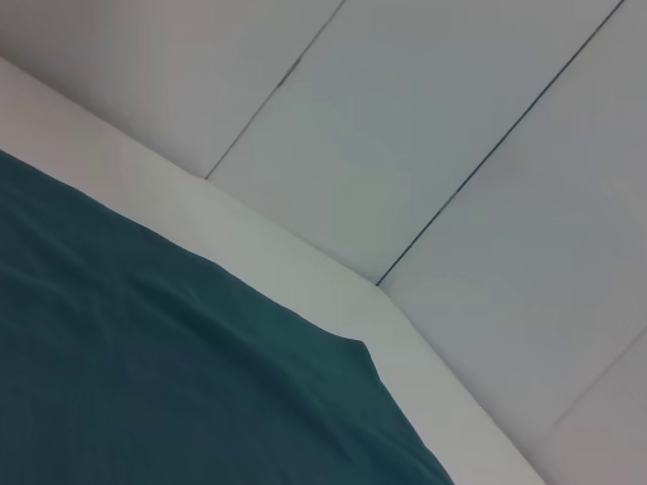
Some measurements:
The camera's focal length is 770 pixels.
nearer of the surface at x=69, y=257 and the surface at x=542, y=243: surface at x=69, y=257
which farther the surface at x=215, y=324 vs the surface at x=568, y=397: surface at x=568, y=397
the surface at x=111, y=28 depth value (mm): 870
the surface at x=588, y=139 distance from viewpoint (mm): 1100
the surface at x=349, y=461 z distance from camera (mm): 552
